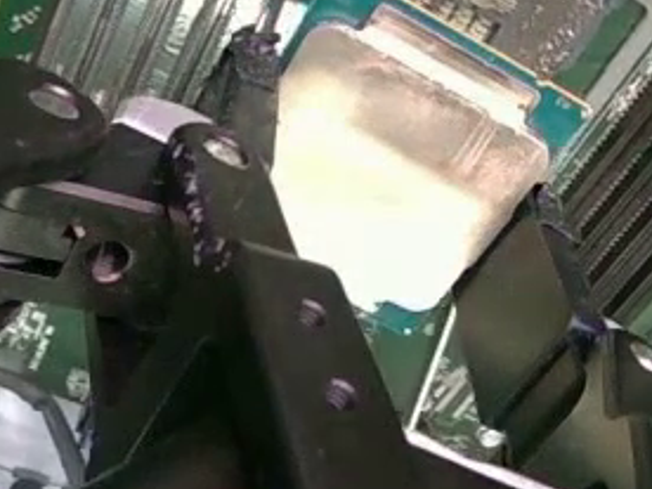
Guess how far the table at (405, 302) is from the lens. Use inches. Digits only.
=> no table in this image
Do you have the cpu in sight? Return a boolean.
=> true
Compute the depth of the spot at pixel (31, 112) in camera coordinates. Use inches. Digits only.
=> 4
